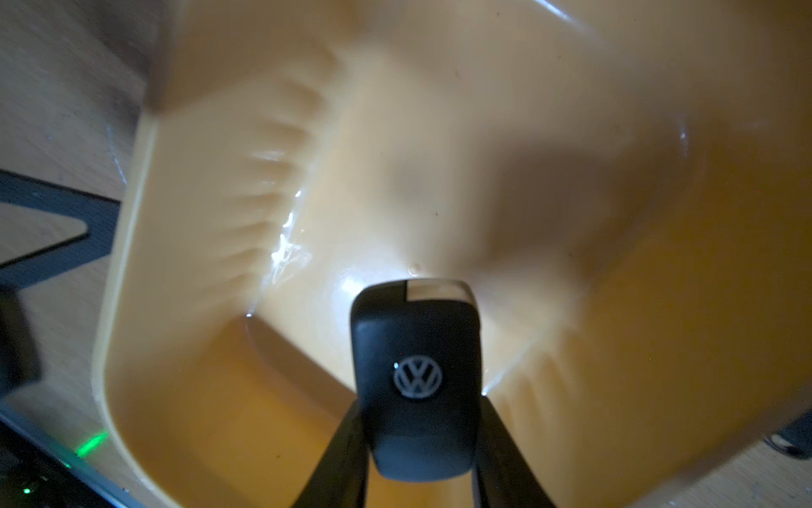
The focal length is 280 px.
Q: Planning a pinch grasp: is the black car key narrower than the 1.3 cm finger gap? True or false?
A: false
Q: What is the longest dimension of the black car key (centimeters)? Just the number.
A: 5.1
Q: i need the depth for the black car key
Use centimeters. Just the number.
A: 7.0
